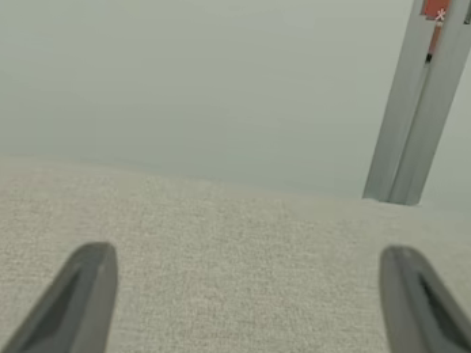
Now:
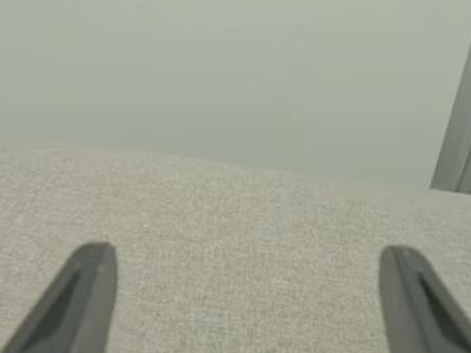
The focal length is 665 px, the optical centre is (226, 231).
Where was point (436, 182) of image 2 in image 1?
[368, 192]
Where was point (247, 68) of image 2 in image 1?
[179, 76]
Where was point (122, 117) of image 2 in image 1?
[52, 125]
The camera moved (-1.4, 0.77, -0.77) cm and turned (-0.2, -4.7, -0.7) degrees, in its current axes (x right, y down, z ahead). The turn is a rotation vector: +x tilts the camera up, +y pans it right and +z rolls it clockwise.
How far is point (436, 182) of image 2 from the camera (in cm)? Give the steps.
Match in image 1: (368, 192)
Lens distortion: small
Without the rotation = (368, 192) rotated by (0.2, 4.7, 0.7) degrees = (427, 191)
Disparity in x = 427 − 436 = -9 px, too small to triangulate
Estimated depth ≈ 82.4 cm
